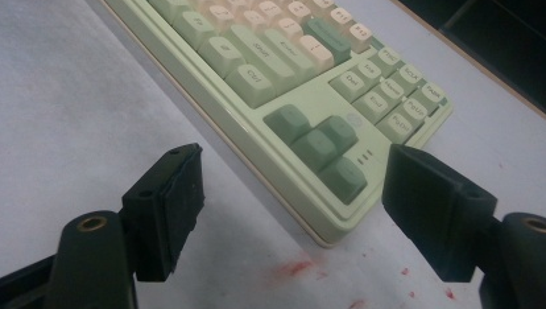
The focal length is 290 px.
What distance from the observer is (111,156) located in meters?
0.126

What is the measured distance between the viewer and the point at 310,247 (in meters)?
0.137

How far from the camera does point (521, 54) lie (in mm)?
1240

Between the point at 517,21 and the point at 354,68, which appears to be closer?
the point at 354,68

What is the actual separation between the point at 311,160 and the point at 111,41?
13.5 centimetres

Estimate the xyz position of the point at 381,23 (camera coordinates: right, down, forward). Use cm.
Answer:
(12.6, -15.2, 33.1)

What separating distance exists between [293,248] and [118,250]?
0.091 meters

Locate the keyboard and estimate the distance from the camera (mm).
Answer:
(256,69), 151 mm

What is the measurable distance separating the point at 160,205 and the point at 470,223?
75mm

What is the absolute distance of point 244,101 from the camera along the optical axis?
0.146 metres

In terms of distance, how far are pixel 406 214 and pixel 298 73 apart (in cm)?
10.4

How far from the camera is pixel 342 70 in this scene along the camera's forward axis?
185mm

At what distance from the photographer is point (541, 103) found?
126.0 centimetres

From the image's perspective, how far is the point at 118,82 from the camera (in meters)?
0.150

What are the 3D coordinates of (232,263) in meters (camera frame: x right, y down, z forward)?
(-0.017, 0.046, 0.120)

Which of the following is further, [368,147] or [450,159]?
[450,159]

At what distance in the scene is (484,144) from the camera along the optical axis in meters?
0.257

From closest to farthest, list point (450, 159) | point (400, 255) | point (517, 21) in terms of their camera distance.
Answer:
1. point (400, 255)
2. point (450, 159)
3. point (517, 21)
